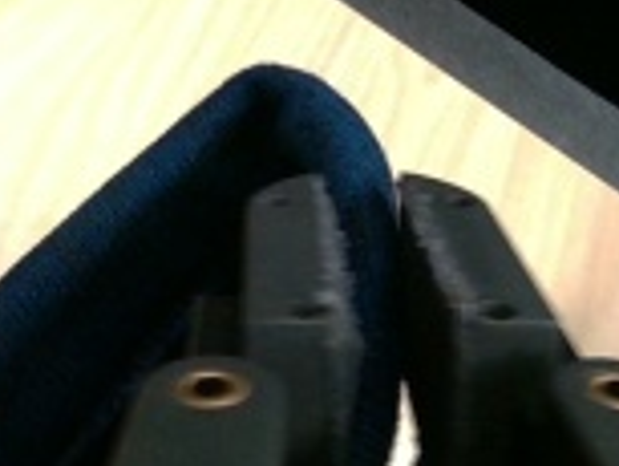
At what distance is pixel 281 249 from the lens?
0.092 meters

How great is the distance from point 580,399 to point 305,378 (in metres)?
0.023

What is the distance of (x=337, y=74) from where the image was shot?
41.8cm

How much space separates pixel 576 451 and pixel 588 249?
1.259 ft

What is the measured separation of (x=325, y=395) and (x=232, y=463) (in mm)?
18

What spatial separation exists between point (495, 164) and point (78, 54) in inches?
8.15

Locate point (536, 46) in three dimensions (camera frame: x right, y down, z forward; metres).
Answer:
(0.347, -0.286, 1.347)

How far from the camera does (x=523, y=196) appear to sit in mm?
432

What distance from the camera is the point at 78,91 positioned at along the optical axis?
13.53 inches

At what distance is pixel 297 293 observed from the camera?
0.084m

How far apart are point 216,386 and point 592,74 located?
4.494 feet

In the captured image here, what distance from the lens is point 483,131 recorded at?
17.50 inches

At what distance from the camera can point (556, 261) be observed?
418 millimetres

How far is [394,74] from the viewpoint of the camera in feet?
1.430

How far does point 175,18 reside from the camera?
39.0cm

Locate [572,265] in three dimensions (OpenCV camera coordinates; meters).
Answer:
(0.124, 0.015, 0.422)

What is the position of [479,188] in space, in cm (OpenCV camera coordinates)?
(8.1, -2.2, 42.1)
